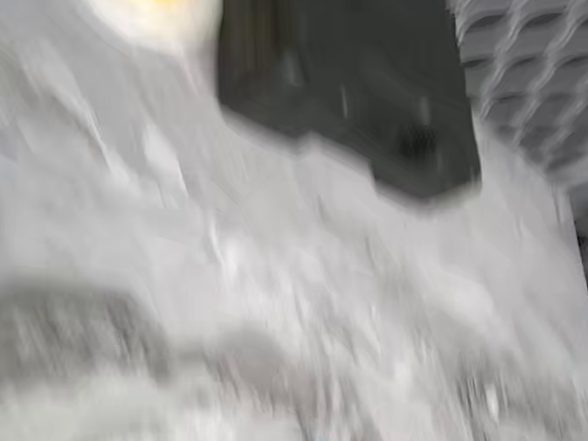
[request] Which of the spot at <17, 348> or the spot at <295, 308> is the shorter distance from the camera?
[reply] the spot at <17, 348>
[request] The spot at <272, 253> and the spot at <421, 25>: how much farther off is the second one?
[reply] roughly 11.8 cm
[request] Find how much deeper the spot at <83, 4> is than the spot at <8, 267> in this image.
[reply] roughly 7.2 cm
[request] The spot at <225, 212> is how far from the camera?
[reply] roughly 34.8 cm
